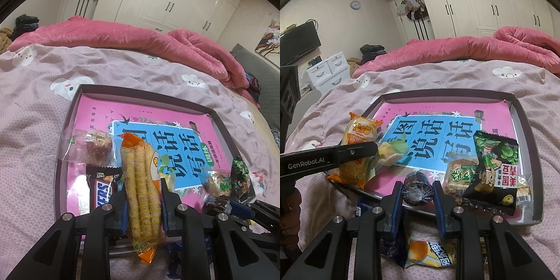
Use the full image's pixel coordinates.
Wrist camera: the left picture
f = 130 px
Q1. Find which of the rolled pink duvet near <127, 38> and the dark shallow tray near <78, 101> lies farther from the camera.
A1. It would be the rolled pink duvet.

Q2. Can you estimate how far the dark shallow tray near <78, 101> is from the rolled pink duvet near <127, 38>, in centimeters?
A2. About 47.9 centimeters.

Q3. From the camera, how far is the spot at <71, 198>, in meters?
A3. Around 0.118 meters.

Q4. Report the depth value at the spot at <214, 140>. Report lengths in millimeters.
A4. About 259 millimeters.

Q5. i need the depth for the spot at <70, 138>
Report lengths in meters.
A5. Somewhere near 0.130 meters.

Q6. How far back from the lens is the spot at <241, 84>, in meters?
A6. 0.816 meters.

